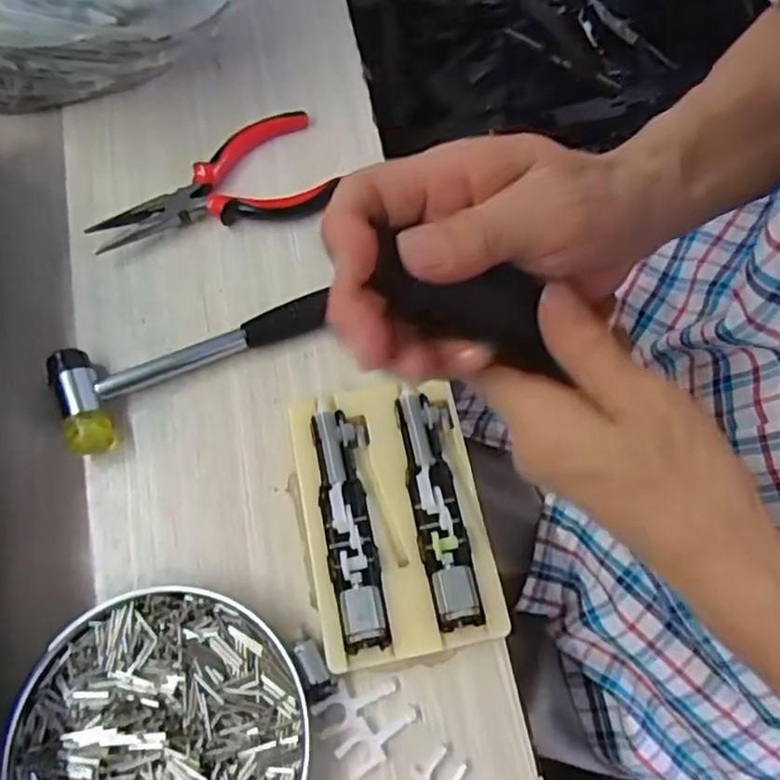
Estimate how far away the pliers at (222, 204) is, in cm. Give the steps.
Edges: (85, 234), (309, 125)
Real span across the line of sight ≈ 16.0 cm
Span in pixels = √((309 - 85)² + (234 - 125)²) = 249 px
Focal length ≈ 640 px
Depth = focal length × real span / span in pixels = 640 × 16.0 / 249 = 41.1 cm
